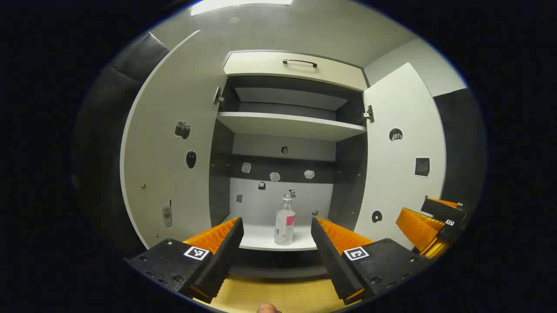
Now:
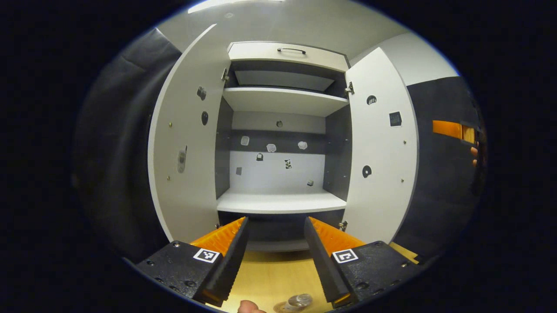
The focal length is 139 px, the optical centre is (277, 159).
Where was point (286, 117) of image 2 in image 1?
[293, 142]
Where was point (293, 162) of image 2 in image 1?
[298, 192]
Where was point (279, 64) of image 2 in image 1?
[285, 81]
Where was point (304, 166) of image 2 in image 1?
[310, 196]
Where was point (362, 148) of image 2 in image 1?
[376, 190]
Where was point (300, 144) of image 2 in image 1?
[307, 173]
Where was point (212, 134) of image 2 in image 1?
[204, 170]
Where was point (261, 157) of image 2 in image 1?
[263, 186]
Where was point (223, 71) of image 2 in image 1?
[216, 90]
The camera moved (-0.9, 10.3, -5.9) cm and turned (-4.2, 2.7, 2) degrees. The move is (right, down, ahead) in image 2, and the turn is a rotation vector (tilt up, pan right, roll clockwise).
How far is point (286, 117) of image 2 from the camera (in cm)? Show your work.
Same point in image 1: (293, 142)
Lens distortion: too large to triangulate
Estimated depth ≈ 66.3 cm
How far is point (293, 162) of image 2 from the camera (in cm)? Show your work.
Same point in image 1: (298, 192)
Lens distortion: too large to triangulate
Estimated depth ≈ 67.6 cm
